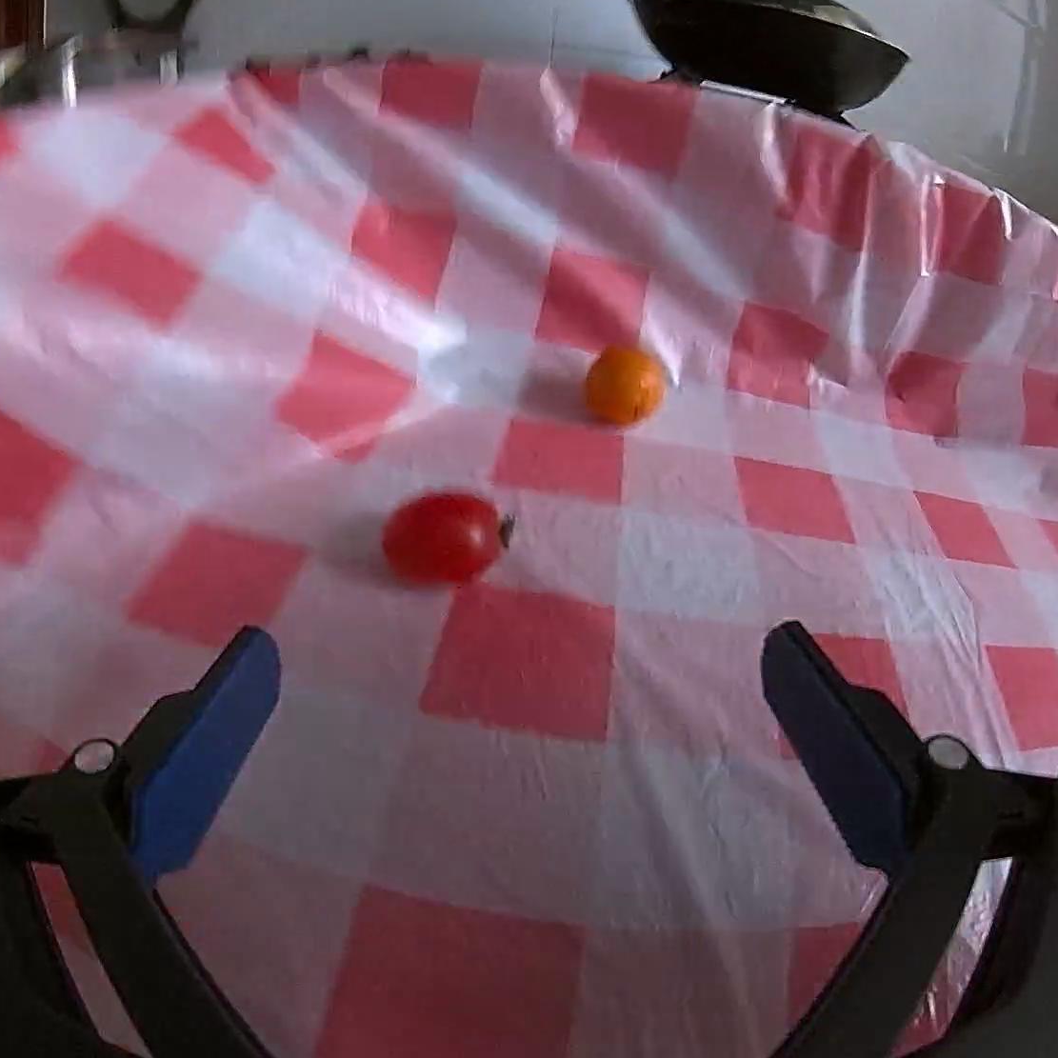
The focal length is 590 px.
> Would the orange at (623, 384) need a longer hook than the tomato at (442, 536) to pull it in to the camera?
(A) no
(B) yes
B
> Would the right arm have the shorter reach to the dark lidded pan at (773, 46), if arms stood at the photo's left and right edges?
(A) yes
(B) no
A
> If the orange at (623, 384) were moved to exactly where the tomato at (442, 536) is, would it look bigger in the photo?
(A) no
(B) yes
B
